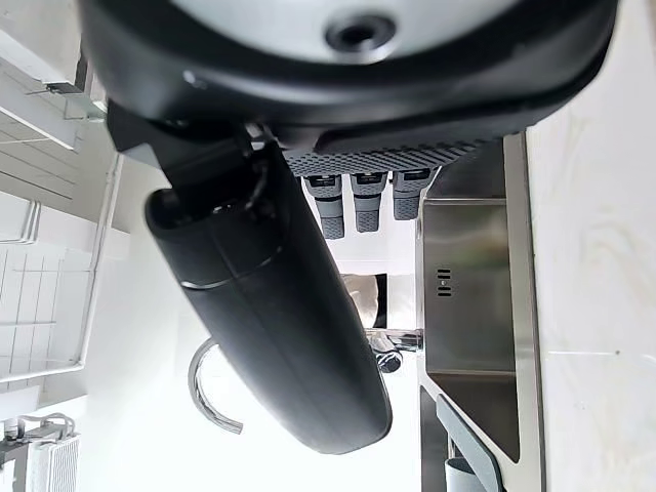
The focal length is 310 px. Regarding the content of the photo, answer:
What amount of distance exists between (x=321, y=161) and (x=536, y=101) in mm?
48

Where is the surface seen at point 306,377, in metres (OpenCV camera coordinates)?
(-0.004, 0.028, 0.069)

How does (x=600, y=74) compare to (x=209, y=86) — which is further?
(x=600, y=74)

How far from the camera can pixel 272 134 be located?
0.06m

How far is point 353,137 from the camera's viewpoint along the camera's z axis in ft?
0.19

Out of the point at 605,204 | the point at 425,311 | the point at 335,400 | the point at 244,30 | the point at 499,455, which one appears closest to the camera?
the point at 244,30

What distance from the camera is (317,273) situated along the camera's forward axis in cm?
6.3

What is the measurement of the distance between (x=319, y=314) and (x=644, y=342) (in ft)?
0.41

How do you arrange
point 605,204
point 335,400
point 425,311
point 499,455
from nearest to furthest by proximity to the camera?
point 335,400 < point 605,204 < point 499,455 < point 425,311

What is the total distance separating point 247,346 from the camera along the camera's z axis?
0.210 ft

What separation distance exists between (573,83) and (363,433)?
8.6 cm

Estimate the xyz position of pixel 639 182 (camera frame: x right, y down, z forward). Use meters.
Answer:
(0.117, -0.026, 0.115)

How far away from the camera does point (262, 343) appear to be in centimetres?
6.4

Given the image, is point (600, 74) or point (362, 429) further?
point (600, 74)

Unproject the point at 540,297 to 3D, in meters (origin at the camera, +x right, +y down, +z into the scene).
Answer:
(0.136, 0.028, 0.197)

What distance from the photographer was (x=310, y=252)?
0.06 m

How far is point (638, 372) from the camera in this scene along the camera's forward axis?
112 millimetres

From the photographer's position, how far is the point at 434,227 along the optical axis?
49.8cm

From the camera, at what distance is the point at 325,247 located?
6.7 centimetres

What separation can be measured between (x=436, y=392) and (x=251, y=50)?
47.7cm

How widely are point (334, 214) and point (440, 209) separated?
1.244 feet

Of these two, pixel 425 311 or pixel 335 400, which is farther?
pixel 425 311
